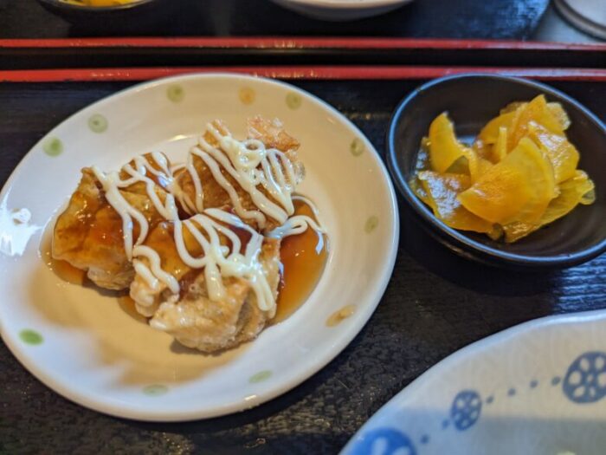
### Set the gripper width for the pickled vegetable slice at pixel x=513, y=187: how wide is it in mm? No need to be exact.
Close to 33 millimeters.

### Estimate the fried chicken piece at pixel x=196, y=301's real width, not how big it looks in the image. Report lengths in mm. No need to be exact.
About 46 millimeters.

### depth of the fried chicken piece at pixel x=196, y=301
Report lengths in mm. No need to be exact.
Roughly 248 millimeters.

